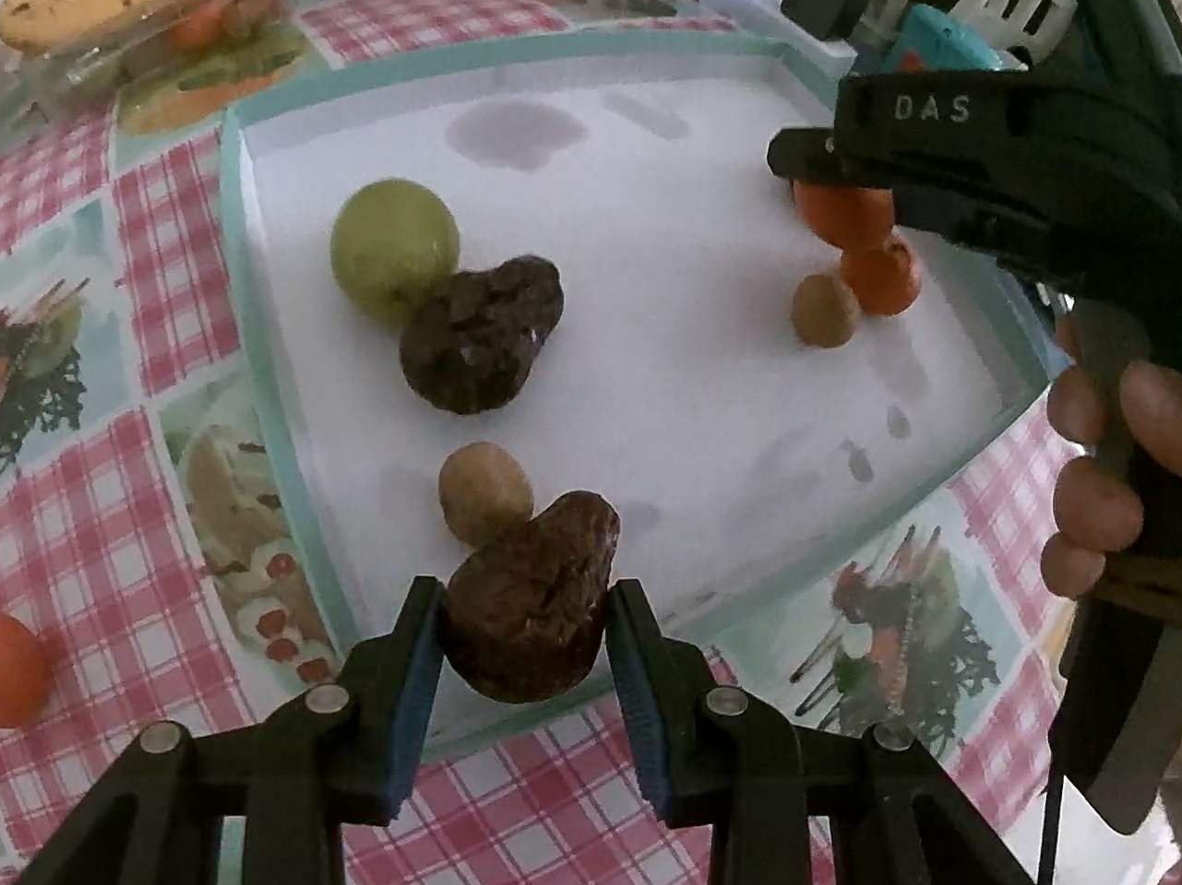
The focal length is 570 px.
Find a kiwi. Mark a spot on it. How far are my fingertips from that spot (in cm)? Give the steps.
Where the fingertips would meet: pixel (517, 590), depth ≈ 13.1 cm
Kiwi: pixel (484, 489), depth ≈ 14.0 cm
Forward = object depth - fingertip depth = 14.0 - 13.1 = 0.9 cm
Right of the fingertips ≈ -0.8 cm
Down from the fingertips ≈ -2.3 cm
Straight-line distance = sqrt(forward^2 + right^2 + down^2) = sqrt(0.9^2 + (-0.8)^2 + (-2.3)^2) = 2.6 cm
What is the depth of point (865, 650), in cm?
15.5
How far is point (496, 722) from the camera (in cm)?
13.2
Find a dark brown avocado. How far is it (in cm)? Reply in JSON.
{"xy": [529, 607], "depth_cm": 10.2}
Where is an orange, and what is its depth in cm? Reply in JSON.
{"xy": [881, 276], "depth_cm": 18.2}
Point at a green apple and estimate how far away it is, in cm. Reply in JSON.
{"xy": [395, 248], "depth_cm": 14.8}
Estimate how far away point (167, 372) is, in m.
0.167
